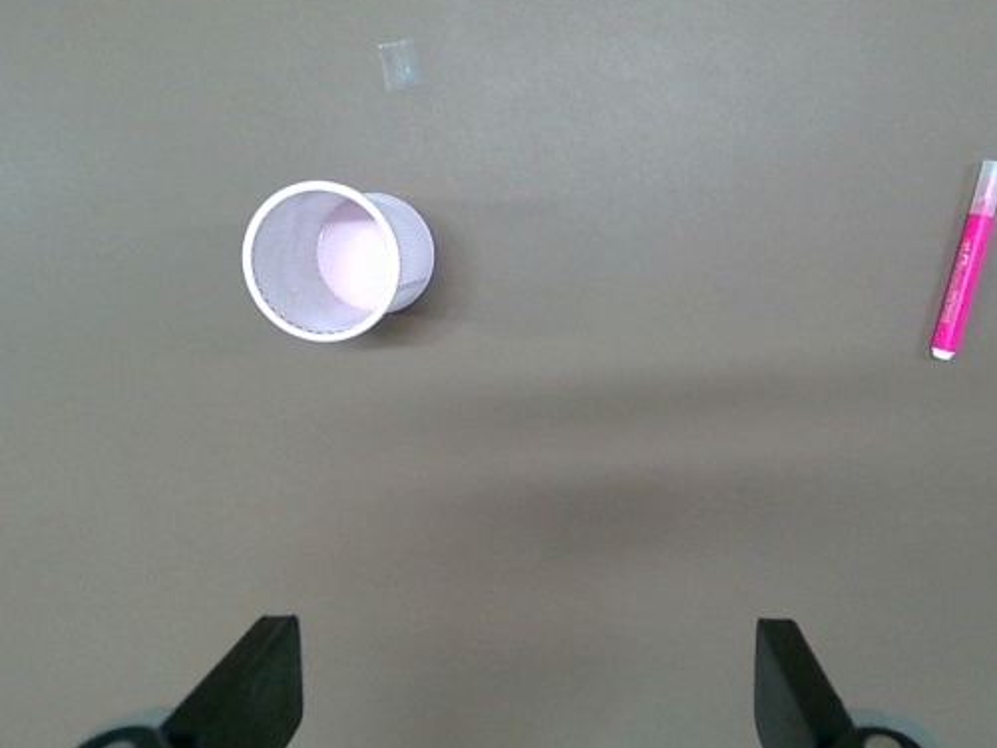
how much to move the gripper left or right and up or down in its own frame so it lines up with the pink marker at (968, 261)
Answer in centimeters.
26.2 centimetres right; 8.7 centimetres up.
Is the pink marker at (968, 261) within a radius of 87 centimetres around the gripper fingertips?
Yes.
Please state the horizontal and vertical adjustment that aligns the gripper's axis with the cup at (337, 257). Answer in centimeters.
14.6 centimetres left; 8.9 centimetres up.
